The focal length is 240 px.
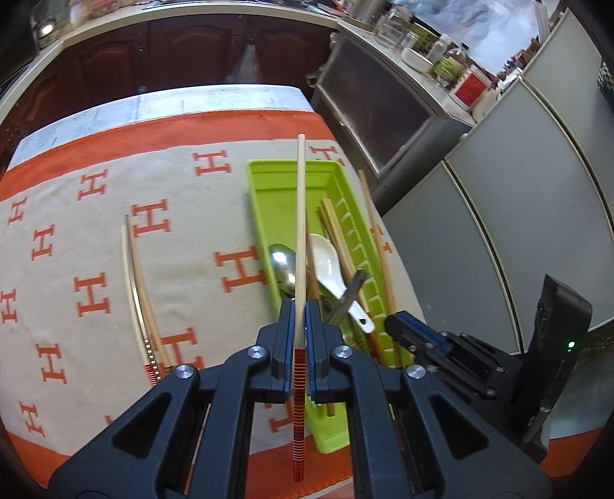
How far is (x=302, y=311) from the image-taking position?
0.120 m

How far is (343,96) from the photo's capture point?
2.553 ft

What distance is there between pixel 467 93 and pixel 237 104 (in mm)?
680

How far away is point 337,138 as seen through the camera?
893 mm

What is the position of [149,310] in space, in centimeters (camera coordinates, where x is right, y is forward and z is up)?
(-14.7, 18.9, -6.8)

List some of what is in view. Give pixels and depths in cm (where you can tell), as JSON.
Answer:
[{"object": "metal spoon", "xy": [283, 265], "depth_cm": 24.1}, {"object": "green tray", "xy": [265, 200], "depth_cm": 28.2}, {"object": "pale chopstick", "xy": [300, 246]}, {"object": "white ceramic spoon", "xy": [326, 265], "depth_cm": 25.4}, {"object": "orange-and-cream H-patterned cloth", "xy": [96, 230]}]

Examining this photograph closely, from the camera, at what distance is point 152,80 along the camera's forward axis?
2.012 feet

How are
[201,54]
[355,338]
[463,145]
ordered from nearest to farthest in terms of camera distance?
[355,338], [463,145], [201,54]

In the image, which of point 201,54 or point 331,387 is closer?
point 331,387

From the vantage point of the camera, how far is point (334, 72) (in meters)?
0.781

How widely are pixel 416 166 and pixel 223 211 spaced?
0.604 meters

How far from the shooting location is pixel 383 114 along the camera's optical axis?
64.3 centimetres

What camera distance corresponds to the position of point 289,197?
0.966 ft

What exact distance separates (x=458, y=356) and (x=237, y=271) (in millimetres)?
223

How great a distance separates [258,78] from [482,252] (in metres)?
1.011

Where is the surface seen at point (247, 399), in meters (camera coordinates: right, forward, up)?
(-0.016, 0.059, -0.048)

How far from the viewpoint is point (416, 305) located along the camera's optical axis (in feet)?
0.942

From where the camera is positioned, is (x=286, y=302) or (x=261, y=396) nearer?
(x=261, y=396)
